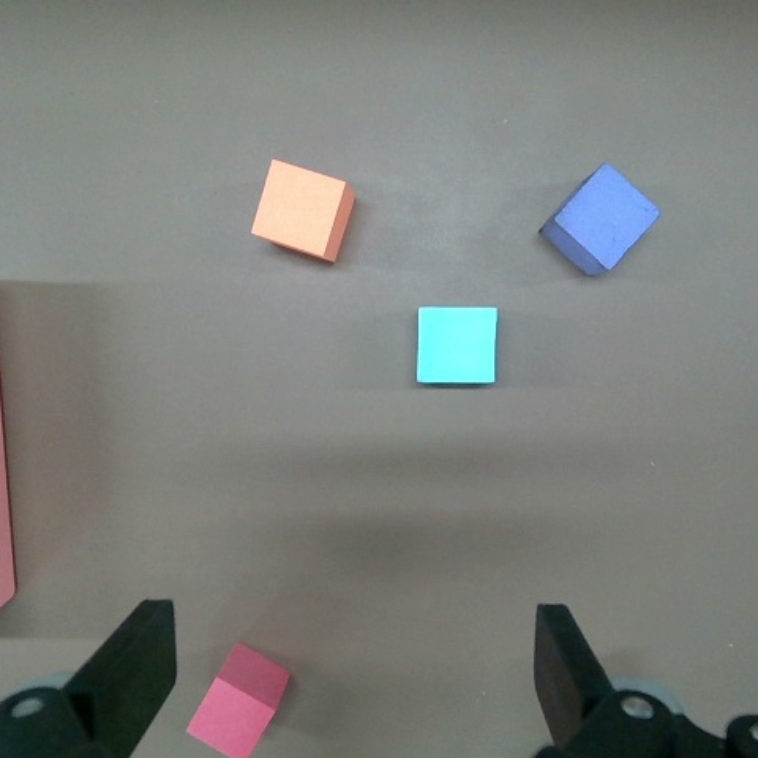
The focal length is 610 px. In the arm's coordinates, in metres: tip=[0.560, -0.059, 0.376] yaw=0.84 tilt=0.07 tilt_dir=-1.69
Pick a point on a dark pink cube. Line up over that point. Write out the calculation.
Dark pink cube: at (240, 700)
Where the gripper would land: (409, 401)
Error right in the picture ≈ -0.143 m
Error up in the picture ≈ -0.242 m
Picture right, in the arm's axes = (cos(yaw), sin(yaw)) = (cos(0.84), sin(0.84)) = (0.667, 0.745)
Picture up, in the arm's axes = (-sin(yaw), cos(yaw)) = (-0.745, 0.667)
Move = error right * picture right + error up * picture up = -0.143 * (0.667, 0.745) + (-0.242) * (-0.745, 0.667) = (0.085, -0.268) m
Goal = tip + move = (0.560, -0.059) + (0.085, -0.268) = (0.645, -0.327) m
Length of the move = sqrt(0.085^2 + (-0.268)^2) = 0.281 m
Lined up before the move (within 0.02 m)? 0.281 >= 0.02, so no
